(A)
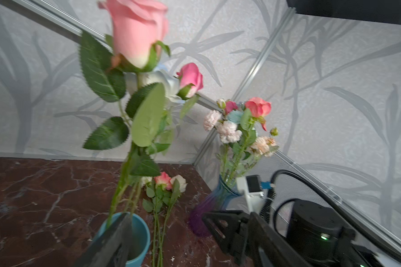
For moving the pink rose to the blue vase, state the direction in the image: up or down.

down

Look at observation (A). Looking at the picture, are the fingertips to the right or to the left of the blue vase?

right

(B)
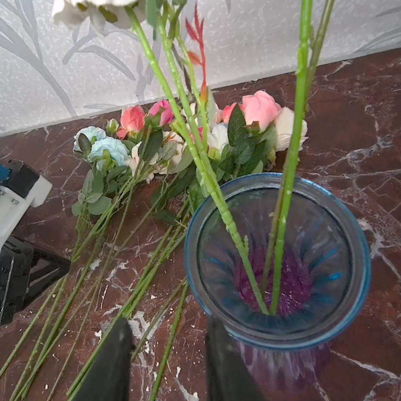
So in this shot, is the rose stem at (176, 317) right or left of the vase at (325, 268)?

left

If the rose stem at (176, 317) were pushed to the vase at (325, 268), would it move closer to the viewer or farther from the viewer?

closer

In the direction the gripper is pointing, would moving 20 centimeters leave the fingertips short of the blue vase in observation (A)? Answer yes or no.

no

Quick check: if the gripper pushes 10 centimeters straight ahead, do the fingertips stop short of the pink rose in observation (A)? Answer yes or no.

yes

